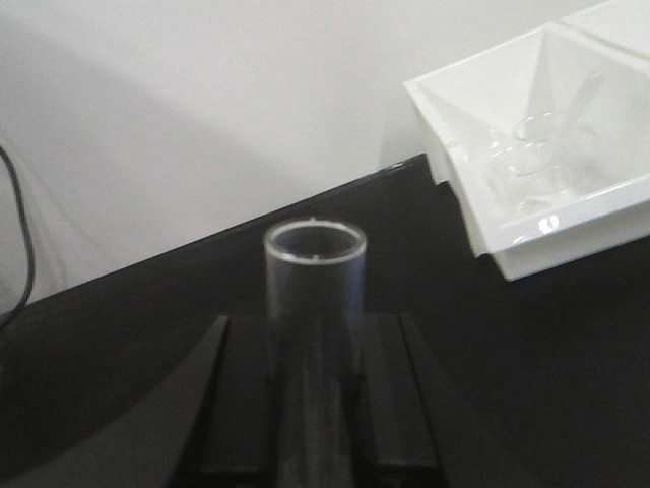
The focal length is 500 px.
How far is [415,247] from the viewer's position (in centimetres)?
50.3

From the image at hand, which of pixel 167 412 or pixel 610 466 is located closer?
pixel 167 412

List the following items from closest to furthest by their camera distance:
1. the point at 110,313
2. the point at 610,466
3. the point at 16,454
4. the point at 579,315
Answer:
the point at 610,466 → the point at 579,315 → the point at 16,454 → the point at 110,313

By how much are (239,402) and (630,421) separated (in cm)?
29.8

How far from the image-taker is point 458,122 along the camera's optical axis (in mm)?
534

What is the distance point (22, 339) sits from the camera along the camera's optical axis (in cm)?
68.0

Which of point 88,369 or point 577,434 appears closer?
point 577,434

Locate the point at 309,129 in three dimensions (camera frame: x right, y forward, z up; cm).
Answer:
(-0.8, 61.0, 11.7)

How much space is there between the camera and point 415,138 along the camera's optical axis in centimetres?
62.2

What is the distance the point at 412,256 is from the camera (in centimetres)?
49.3

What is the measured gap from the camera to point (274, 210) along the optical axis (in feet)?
2.19

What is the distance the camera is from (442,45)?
565 millimetres

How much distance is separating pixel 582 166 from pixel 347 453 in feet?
1.48

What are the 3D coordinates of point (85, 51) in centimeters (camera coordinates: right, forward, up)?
(-25.3, 55.5, 19.2)

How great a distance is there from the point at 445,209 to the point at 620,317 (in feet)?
0.70

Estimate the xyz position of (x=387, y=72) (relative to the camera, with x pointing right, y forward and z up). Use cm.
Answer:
(8.3, 57.8, 17.6)

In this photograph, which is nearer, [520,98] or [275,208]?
[520,98]

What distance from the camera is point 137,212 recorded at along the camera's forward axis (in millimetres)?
659

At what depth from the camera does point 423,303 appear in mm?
437

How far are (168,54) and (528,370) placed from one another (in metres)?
0.47

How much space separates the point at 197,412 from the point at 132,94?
0.57 meters

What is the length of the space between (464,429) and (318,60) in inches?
21.16

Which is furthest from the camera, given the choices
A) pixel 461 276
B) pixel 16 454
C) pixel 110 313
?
pixel 110 313
